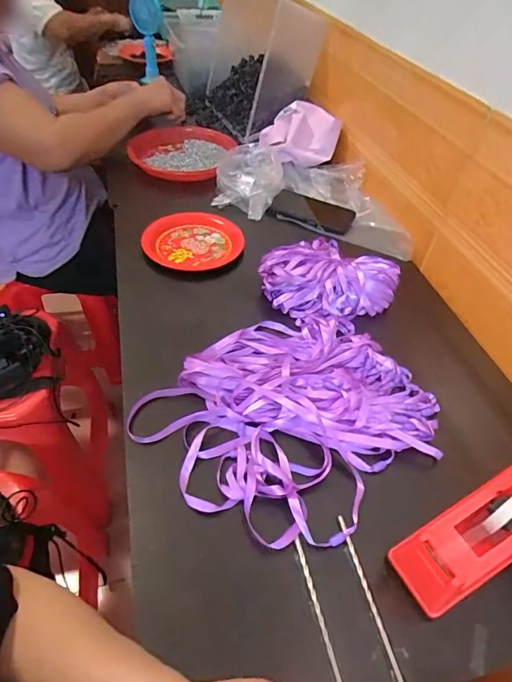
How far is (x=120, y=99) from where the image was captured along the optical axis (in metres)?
1.005

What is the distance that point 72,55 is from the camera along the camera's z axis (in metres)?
1.724

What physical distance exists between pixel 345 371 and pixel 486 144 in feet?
1.169

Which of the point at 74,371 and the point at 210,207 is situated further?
the point at 74,371

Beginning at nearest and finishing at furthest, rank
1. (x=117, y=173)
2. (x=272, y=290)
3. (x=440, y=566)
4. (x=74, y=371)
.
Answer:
(x=440, y=566)
(x=272, y=290)
(x=117, y=173)
(x=74, y=371)

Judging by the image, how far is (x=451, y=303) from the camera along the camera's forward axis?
702 mm

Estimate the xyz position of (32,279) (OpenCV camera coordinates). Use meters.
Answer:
(-0.566, -0.157, 1.087)

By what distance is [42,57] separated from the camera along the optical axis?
1755 mm

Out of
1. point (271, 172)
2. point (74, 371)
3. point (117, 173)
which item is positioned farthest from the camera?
point (74, 371)

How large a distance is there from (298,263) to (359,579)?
419mm

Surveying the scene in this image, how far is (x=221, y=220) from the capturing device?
2.633 ft

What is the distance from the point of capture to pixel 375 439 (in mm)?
479

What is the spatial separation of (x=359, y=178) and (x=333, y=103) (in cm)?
22.4

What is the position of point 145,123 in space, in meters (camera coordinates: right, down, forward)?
(-0.275, -0.541, 1.066)

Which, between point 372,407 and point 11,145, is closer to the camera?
point 372,407

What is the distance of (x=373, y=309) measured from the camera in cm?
63.9

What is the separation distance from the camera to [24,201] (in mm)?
1038

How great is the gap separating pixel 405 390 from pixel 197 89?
4.062 feet

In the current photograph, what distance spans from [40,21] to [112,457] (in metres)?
1.510

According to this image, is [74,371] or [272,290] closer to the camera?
[272,290]

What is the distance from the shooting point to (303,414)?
1.596 feet

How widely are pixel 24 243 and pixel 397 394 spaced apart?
0.942 m

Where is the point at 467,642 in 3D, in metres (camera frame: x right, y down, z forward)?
(0.181, 0.259, 0.368)
